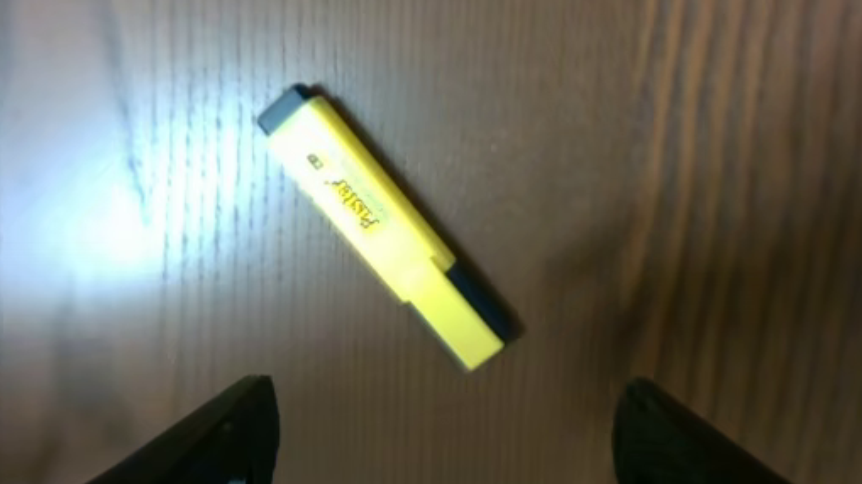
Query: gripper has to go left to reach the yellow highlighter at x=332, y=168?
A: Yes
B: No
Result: A: Yes
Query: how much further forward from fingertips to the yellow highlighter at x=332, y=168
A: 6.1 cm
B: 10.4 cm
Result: B: 10.4 cm
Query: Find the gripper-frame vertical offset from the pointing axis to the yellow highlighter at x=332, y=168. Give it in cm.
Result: Up: 0.2 cm
